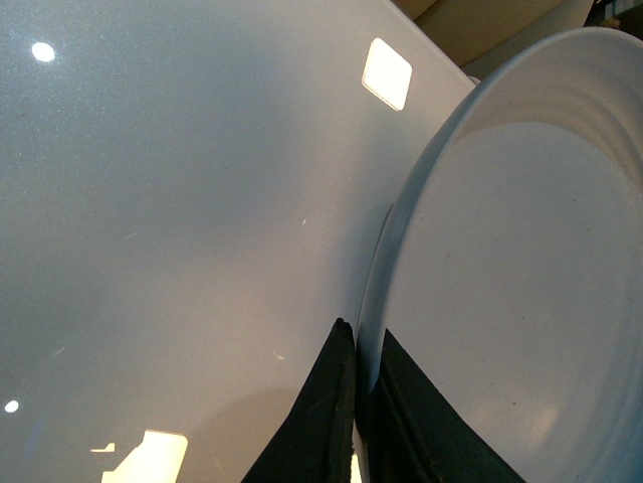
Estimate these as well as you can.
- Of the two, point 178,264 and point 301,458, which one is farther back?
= point 178,264
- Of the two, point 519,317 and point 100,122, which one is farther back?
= point 100,122
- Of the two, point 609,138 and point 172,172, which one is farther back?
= point 172,172
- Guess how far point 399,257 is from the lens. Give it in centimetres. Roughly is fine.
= 9
